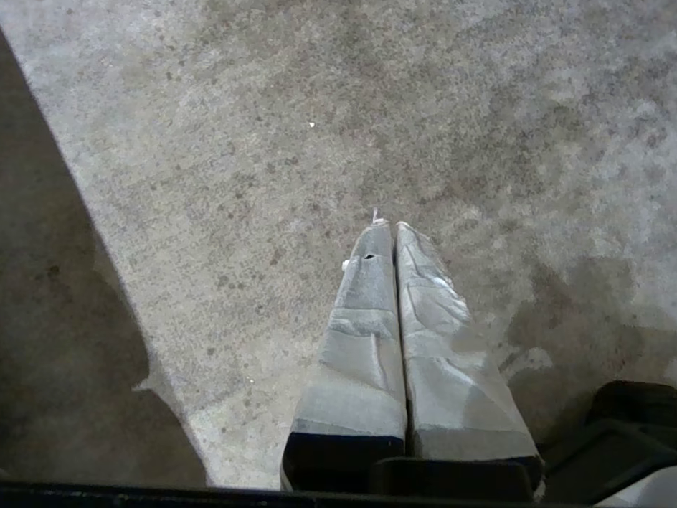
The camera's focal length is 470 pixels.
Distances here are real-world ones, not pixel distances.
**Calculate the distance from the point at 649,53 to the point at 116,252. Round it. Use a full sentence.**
The point at 649,53 and the point at 116,252 are 0.65 m apart.

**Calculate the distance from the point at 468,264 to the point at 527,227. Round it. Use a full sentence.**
The point at 468,264 and the point at 527,227 are 0.08 m apart.

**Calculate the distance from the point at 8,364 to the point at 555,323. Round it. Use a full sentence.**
The point at 8,364 and the point at 555,323 are 0.64 m apart.

